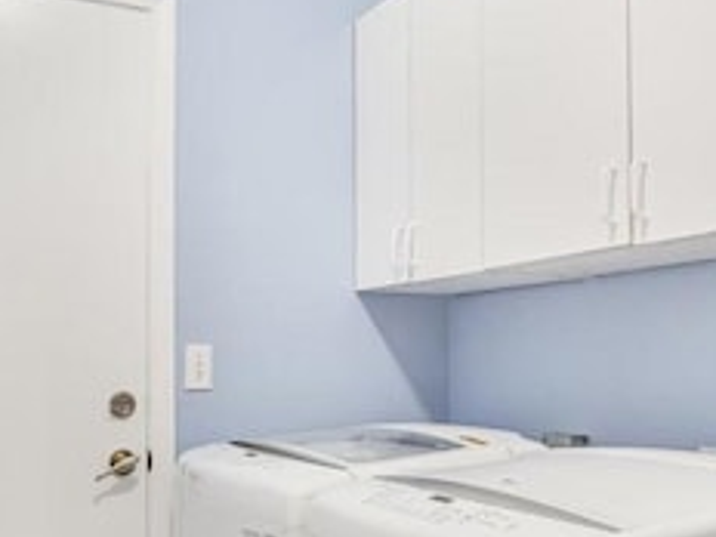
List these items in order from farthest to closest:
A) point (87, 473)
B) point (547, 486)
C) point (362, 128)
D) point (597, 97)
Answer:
point (362, 128) > point (87, 473) > point (597, 97) > point (547, 486)

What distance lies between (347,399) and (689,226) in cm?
130

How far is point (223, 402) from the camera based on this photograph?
2478 millimetres

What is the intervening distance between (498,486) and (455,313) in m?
1.34

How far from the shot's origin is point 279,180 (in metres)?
2.62

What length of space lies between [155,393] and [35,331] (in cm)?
33

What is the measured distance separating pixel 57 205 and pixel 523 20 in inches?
46.5

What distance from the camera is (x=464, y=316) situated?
2790 millimetres

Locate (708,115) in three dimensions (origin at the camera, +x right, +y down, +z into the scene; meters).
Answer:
(0.58, -0.25, 1.57)

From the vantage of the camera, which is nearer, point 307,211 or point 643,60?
point 643,60

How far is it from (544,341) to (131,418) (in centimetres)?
110

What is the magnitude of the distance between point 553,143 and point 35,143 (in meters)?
1.24

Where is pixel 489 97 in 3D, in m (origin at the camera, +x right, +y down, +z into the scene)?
(0.29, -0.37, 2.12)

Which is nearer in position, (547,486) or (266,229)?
(547,486)

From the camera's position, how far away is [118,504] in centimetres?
228

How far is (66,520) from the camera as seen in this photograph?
7.27 feet

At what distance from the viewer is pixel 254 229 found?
2.57m

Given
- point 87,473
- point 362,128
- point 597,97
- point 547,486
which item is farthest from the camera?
point 362,128

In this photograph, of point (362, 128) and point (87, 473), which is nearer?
point (87, 473)

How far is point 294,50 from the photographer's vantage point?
2689 mm

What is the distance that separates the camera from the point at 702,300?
6.55 feet

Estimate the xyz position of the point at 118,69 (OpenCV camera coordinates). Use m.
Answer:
(-0.61, -0.50, 2.42)

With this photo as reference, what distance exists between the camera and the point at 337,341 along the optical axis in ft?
8.74
